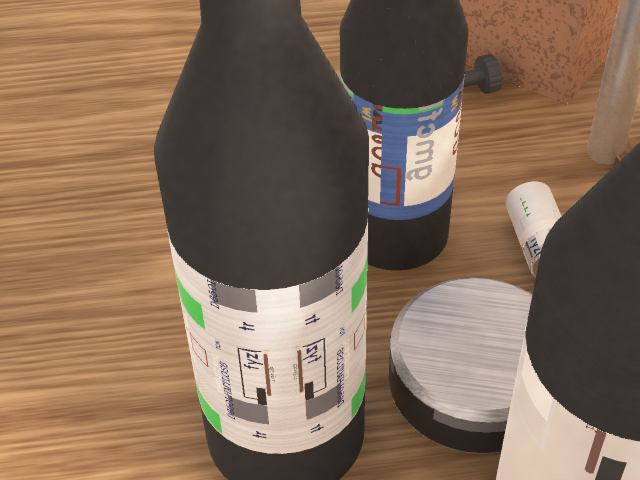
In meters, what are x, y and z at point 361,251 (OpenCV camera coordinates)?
(0.015, 0.004, 0.399)

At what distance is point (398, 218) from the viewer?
1.807ft

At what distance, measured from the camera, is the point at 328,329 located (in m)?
0.41

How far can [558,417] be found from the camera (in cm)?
34.9

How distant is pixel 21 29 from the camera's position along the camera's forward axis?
73.6cm

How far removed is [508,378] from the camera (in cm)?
49.0

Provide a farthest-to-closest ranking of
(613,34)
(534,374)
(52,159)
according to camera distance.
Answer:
(52,159) → (613,34) → (534,374)

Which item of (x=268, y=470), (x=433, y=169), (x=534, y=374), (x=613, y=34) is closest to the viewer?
(x=534, y=374)

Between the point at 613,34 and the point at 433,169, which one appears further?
the point at 613,34

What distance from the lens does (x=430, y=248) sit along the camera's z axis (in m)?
0.58

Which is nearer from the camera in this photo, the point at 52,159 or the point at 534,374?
the point at 534,374

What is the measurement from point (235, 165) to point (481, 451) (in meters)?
0.22

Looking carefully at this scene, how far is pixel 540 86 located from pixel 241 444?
32.9 cm

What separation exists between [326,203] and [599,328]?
0.325 feet

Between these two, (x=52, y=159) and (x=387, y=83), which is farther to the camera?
(x=52, y=159)

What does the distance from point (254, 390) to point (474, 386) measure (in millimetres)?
114

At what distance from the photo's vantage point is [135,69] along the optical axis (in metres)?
0.70

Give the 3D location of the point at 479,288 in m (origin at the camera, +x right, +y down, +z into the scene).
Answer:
(0.078, 0.024, 0.526)

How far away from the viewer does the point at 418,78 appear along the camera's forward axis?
0.48 m

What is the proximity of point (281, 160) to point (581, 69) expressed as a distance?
0.37 metres

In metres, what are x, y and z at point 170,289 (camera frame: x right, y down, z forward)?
(-0.080, 0.027, 0.576)

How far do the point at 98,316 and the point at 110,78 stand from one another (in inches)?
7.81

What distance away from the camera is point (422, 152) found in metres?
0.52
